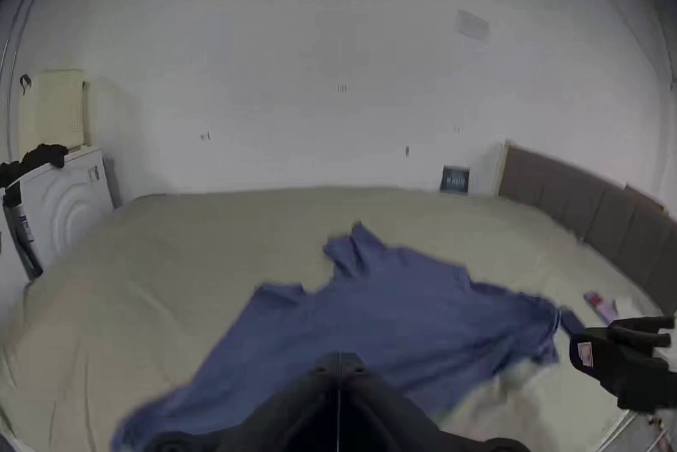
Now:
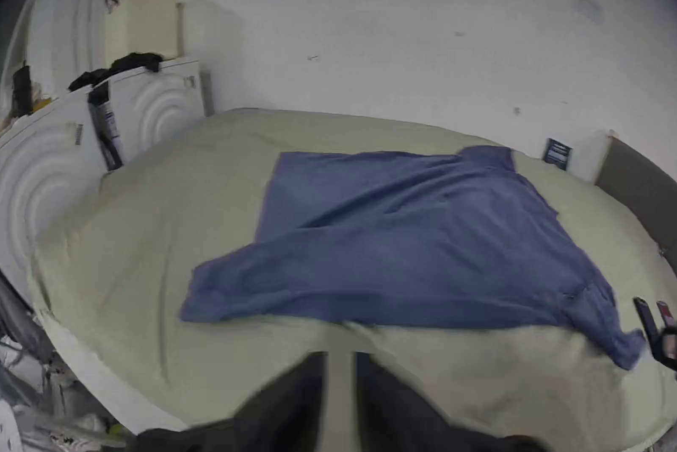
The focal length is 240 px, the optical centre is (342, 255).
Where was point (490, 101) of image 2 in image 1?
[379, 146]
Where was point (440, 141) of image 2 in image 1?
[328, 203]
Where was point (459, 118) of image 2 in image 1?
[351, 169]
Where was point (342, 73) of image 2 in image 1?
[233, 148]
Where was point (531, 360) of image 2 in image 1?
hidden
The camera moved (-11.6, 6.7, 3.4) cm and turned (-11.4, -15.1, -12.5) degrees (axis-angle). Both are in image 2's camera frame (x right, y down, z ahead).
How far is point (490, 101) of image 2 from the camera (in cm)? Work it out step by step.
Same point in image 1: (379, 146)
Lens distortion: too large to triangulate
Depth: about 80.7 cm
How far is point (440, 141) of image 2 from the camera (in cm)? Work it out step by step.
Same point in image 1: (328, 203)
Lens distortion: too large to triangulate
Depth: about 71.0 cm
